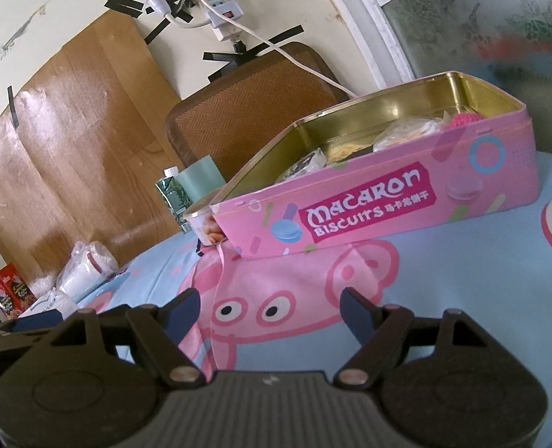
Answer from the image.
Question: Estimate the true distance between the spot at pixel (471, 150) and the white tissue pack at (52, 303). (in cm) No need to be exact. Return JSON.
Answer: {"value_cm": 59}

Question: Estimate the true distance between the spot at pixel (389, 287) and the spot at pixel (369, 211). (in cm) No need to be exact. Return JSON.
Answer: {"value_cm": 6}

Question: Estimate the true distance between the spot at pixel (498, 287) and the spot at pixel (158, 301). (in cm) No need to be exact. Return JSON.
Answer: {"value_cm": 34}

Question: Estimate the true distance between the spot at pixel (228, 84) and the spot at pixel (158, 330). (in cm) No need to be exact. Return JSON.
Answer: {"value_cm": 55}

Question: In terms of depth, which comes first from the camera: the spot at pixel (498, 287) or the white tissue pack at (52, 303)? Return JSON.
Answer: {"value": "spot at pixel (498, 287)"}

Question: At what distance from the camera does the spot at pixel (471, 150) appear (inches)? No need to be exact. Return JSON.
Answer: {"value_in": 6}

